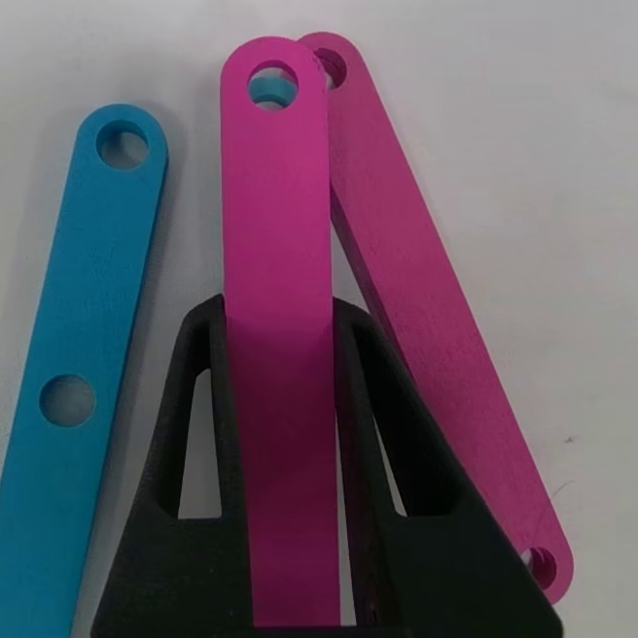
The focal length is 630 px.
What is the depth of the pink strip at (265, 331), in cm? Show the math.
Physical size ≈ 1.8 cm
Opposite edges: (228, 333), (331, 330)
Size in pixels = √((331 - 228)² + (333 - 330)²) = 103 px
Distance = focal length · physical size / size in pixels = 630 · 1.8 / 103 = 11.0 cm
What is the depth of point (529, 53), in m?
0.150
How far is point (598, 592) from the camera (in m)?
0.138
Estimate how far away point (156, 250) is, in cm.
13.1
